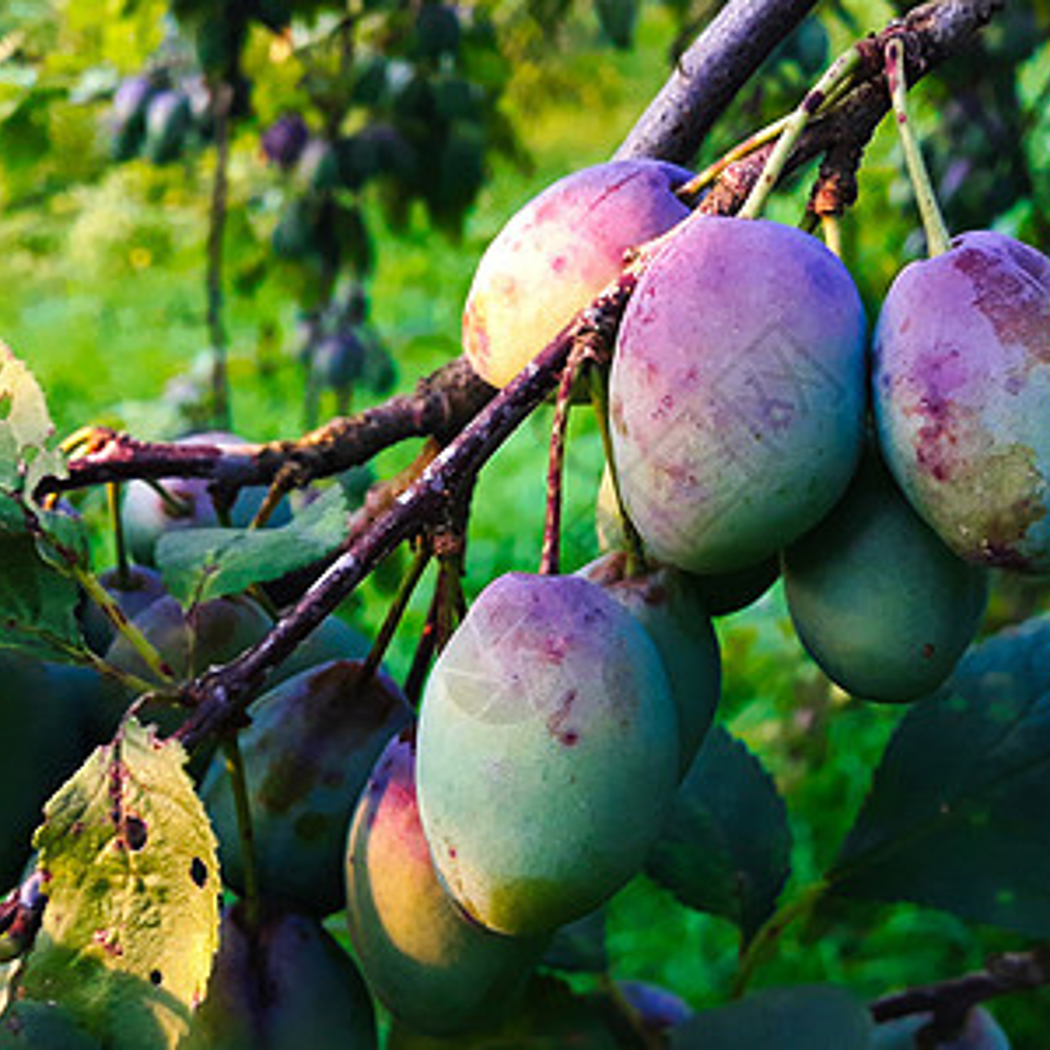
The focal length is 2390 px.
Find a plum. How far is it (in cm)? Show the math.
Pixel: (544, 754)
Endpoints: (526, 932), (561, 579)
Apparent span = √((561 − 526)² + (932 − 579)²) = 355 px
Actual span ≈ 4.4 cm
Distance from the camera = focal length × actual span ÷ apparent span = 2390 × 4.4 ÷ 355 = 29.6 cm
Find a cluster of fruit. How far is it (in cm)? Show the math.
Pixel: (712, 519)
Endpoints: (362, 967), (992, 239)
Apparent span = √((992 − 362)² + (967 − 239)²) = 963 px
Actual span ≈ 11.9 cm
Distance from the camera = focal length × actual span ÷ apparent span = 2390 × 11.9 ÷ 963 = 29.5 cm
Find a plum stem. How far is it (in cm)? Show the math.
Pixel: (558, 463)
Endpoints: (544, 575), (575, 348)
Apparent span = √((575 − 544)² + (575 − 348)²) = 229 px
Actual span ≈ 3.0 cm
Distance from the camera = focal length × actual span ÷ apparent span = 2390 × 3.0 ÷ 229 = 31.3 cm
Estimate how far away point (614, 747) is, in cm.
29.2
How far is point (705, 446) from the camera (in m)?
0.291
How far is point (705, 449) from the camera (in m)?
0.291
